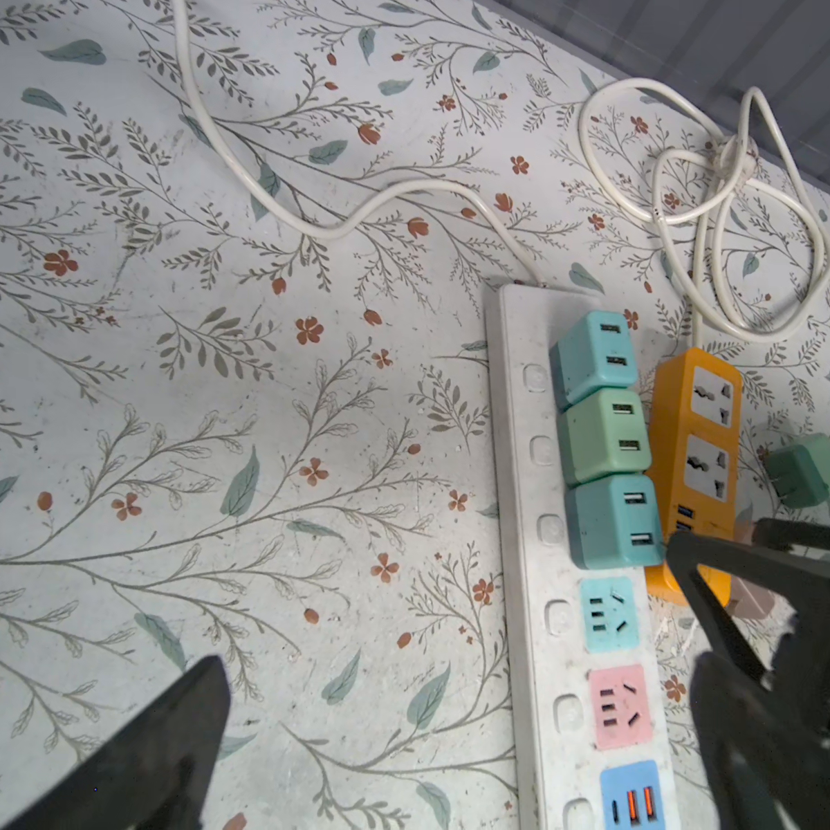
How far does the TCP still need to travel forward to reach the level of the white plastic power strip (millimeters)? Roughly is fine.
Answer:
225 mm.
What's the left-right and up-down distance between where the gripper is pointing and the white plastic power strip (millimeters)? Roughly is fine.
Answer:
Right 46 mm, then up 7 mm.
